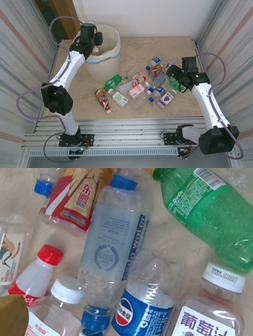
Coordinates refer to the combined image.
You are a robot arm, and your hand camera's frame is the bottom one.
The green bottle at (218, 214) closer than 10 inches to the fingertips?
Yep
